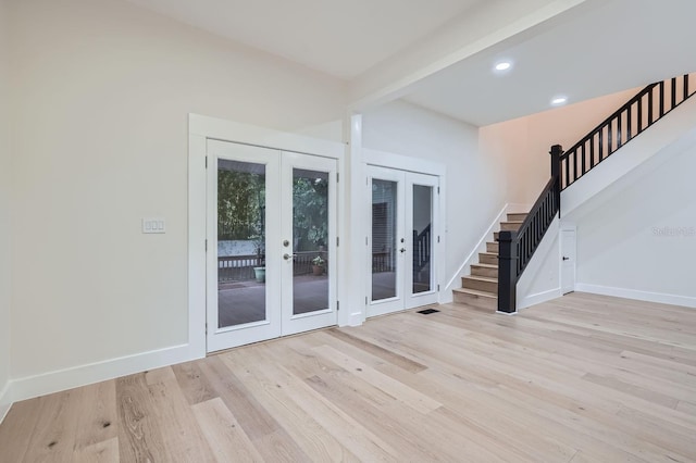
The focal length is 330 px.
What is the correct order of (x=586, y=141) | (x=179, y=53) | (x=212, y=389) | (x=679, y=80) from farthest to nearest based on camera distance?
1. (x=586, y=141)
2. (x=679, y=80)
3. (x=179, y=53)
4. (x=212, y=389)

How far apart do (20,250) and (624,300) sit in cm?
770

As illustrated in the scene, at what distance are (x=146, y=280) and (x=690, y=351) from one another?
5.16 m

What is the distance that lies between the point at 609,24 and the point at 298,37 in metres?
2.76

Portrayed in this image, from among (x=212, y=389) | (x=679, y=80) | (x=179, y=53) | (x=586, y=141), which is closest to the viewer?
(x=212, y=389)

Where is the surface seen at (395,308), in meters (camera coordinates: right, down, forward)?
(0.68, 1.10, 4.70)

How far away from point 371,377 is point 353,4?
3043 mm

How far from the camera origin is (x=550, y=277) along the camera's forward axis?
219 inches

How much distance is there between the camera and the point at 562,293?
5.88m

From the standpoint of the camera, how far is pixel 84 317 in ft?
8.36

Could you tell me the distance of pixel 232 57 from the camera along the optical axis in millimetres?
3221

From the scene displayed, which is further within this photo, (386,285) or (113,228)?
(386,285)

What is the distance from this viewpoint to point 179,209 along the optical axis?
9.66 ft

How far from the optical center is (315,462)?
1.70m

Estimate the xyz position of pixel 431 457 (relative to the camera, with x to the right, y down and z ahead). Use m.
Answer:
(0.44, 1.20, 1.75)

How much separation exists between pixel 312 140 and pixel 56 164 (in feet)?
7.46

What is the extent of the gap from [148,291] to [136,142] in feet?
4.14

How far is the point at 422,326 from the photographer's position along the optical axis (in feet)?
13.3

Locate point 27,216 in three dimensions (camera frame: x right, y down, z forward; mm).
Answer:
(-2306, -106, 2355)

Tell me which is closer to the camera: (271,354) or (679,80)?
(271,354)

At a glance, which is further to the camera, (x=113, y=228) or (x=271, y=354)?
(x=271, y=354)

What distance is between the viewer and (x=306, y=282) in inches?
150

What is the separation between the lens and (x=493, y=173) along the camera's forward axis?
20.1 feet
